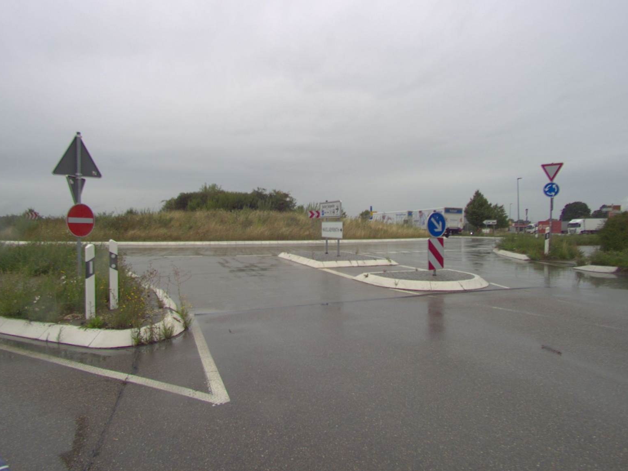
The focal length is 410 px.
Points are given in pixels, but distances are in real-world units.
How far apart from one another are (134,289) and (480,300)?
728 centimetres

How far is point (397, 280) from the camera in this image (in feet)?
31.0

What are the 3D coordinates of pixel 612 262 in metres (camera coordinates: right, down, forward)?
(9.07, 0.79, 13.00)

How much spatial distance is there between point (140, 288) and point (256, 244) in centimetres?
1722

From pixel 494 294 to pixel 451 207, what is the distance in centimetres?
4302

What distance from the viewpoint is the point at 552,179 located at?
1739 centimetres

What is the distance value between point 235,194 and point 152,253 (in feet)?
58.2

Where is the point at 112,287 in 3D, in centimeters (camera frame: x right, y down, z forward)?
(-326, 82, 638)

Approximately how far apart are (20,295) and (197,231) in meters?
20.0

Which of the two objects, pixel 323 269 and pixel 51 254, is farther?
pixel 323 269

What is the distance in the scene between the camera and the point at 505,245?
20661mm

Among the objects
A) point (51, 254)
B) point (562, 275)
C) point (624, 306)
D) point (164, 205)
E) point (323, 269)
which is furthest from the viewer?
point (164, 205)

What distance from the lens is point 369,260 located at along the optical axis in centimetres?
1391

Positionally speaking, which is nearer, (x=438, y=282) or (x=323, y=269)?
(x=438, y=282)

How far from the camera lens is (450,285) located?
9191 mm

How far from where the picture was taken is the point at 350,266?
13.4 m

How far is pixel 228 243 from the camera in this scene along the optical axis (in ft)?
78.1

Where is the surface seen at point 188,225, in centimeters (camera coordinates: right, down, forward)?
(-940, -73, 2995)

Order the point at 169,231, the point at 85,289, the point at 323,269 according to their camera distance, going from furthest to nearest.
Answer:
the point at 169,231 → the point at 323,269 → the point at 85,289

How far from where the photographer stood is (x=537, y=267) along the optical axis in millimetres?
17094

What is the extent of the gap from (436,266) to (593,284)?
6.93 m

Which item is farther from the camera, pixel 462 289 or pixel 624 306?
pixel 462 289

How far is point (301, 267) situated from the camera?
14026mm
